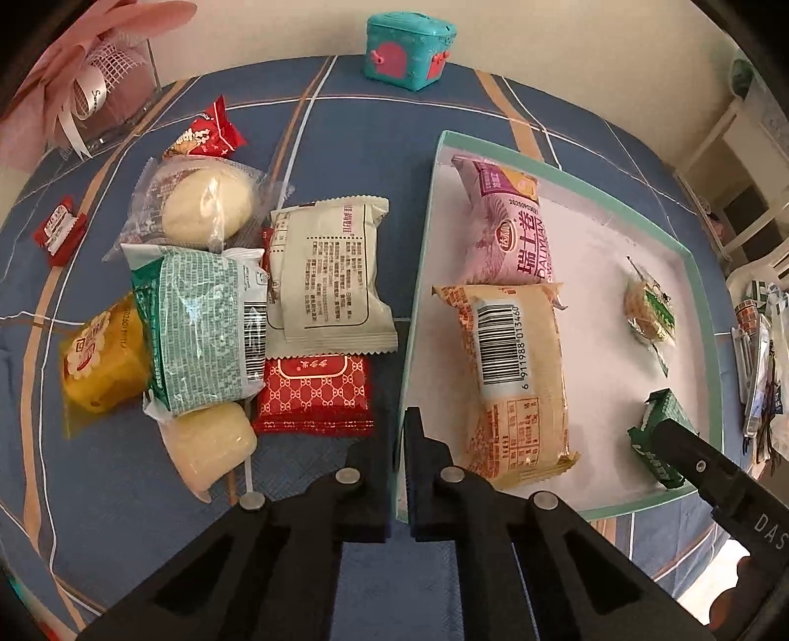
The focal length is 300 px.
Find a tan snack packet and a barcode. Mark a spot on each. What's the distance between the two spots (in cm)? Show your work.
Tan snack packet: pixel (519, 442), depth ~ 10.5 cm
Barcode: pixel (497, 337), depth ~ 11.4 cm
Offset in the image plane ~ 4.1 cm
Depth offset = 11.4 - 10.5 = 0.9 cm
Distance = sqrt(offset in the image plane**2 + depth offset**2) = sqrt(4.1**2 + 0.9**2) = 4.2 cm
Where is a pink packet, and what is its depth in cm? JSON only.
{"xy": [508, 250], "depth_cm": 13.5}
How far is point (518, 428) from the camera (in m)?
0.10
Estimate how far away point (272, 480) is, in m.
0.12
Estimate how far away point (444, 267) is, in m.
0.17
